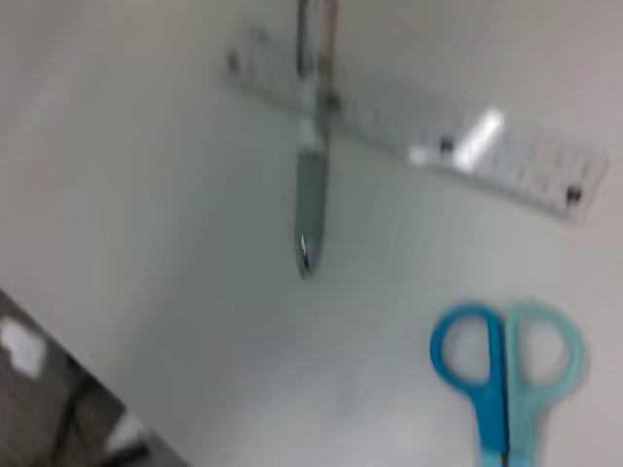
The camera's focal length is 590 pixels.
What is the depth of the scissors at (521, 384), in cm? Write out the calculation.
Actual size ≈ 4.4 cm
Endpoints: (450, 384), (576, 384)
Apparent size = 576 - 450 = 126 px
Distance from the camera = focal length × actual size / apparent size = 590 × 4.4 / 126 = 20.6 cm
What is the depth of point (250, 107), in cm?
26.3
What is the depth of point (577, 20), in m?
0.221
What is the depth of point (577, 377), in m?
0.212
